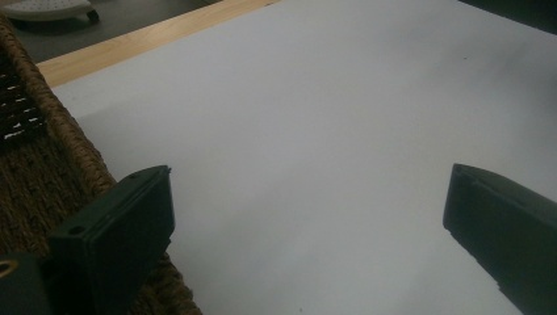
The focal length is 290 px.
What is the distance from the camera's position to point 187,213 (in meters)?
0.224

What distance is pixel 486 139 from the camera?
29.3 cm

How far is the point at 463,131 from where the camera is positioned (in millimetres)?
299

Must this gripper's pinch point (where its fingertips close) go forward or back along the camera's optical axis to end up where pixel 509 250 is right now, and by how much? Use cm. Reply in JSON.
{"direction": "back", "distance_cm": 4.4}

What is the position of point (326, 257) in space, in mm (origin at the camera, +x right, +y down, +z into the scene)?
(36, 74, 207)

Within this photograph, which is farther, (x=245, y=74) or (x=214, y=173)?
(x=245, y=74)

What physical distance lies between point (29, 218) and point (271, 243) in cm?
18.0

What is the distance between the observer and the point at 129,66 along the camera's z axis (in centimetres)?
34.3

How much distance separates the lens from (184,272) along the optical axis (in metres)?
0.195

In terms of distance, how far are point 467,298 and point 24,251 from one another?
12.07 inches

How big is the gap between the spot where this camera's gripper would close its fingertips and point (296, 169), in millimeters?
144

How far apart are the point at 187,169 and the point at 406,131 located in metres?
0.221

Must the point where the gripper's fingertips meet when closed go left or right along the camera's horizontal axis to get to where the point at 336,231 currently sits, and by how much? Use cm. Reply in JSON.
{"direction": "right", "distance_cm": 3.5}

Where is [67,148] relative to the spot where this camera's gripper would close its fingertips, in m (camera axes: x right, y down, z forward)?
(-0.105, -0.010, 0.014)

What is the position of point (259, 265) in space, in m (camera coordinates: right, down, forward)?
(-0.013, 0.077, 0.201)

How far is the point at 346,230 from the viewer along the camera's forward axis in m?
0.221

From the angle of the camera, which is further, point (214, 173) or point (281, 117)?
point (281, 117)

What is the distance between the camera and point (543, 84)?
0.361 metres

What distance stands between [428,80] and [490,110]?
0.076 meters

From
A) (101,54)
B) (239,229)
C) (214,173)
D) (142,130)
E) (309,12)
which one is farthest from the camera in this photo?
(309,12)

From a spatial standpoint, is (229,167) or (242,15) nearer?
(229,167)

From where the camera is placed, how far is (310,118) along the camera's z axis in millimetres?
299

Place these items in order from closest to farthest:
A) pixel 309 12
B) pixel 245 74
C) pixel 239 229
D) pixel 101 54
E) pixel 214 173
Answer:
pixel 239 229
pixel 214 173
pixel 245 74
pixel 101 54
pixel 309 12

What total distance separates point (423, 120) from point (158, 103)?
28.6 cm

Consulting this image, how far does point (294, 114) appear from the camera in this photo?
30.2cm

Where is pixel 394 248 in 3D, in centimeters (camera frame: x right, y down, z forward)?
(8.8, 6.9, 21.3)

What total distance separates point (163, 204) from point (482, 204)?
0.089 metres
